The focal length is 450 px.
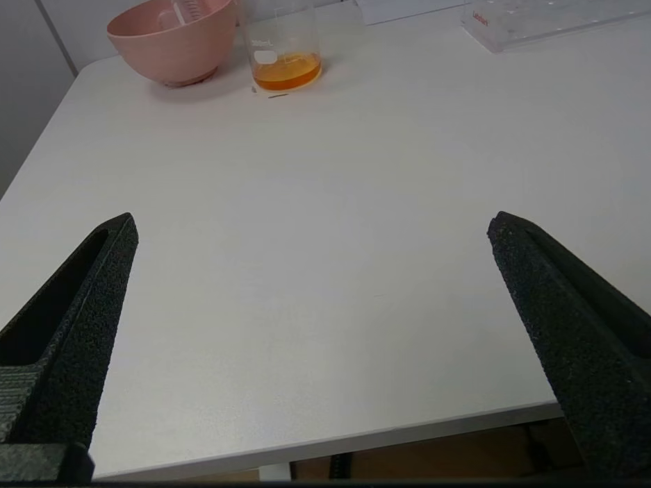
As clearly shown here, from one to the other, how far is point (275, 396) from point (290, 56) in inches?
13.31

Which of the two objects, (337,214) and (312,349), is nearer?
(312,349)

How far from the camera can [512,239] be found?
0.115 meters

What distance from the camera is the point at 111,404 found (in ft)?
0.779

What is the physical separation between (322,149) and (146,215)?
15.3 centimetres

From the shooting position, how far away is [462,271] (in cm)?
27.1

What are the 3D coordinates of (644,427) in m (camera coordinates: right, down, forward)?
(0.048, 0.028, 0.074)

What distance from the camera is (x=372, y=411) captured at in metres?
0.220

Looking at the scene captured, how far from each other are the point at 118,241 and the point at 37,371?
0.042 m

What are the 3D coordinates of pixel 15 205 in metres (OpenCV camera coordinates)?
(-0.284, -0.036, 0.383)

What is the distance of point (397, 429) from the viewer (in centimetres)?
21.3

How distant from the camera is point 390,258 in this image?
0.285 metres

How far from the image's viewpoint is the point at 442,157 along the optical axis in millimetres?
346

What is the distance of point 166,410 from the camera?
0.232m

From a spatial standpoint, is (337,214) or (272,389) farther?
(337,214)

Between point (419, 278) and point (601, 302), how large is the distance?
0.180 m

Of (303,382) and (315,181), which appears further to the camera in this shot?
(315,181)

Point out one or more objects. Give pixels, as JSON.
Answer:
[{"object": "beaker", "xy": [281, 49]}]
